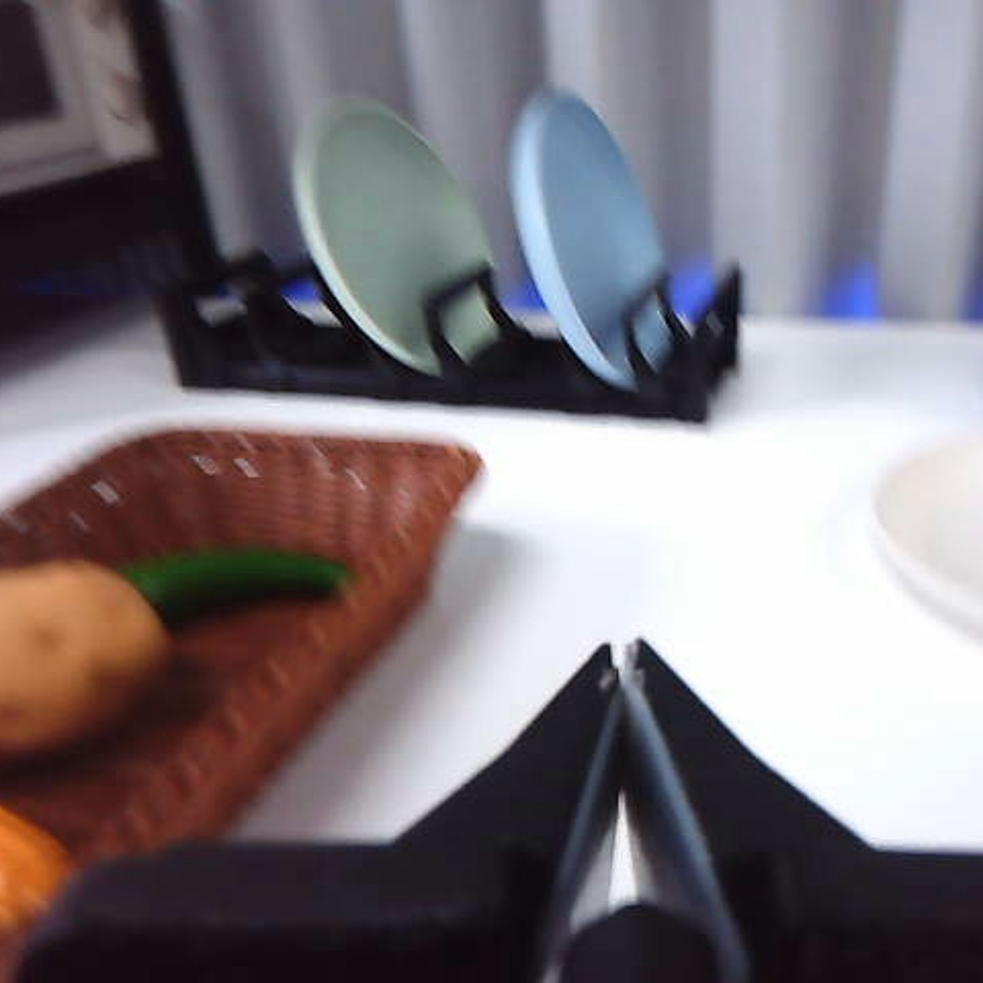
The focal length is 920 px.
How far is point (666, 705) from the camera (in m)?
0.108
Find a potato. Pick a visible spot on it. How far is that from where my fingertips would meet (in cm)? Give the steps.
Where the fingertips would meet: at (631, 710), depth ~ 12.3 cm
Potato: at (60, 644), depth ~ 29.9 cm
Ahead = object depth - fingertip depth = 29.9 - 12.3 = 17.6 cm
Right of the fingertips ~ -18.3 cm
Down from the fingertips ~ 2.0 cm
Total distance = sqrt(ahead**2 + right**2 + down**2) = sqrt(17.6**2 + (-18.3)**2 + 2.0**2) = 25.5 cm
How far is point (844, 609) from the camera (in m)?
0.415
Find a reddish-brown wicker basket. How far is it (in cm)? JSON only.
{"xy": [191, 482], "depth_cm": 45.7}
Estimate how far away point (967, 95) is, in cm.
67.9
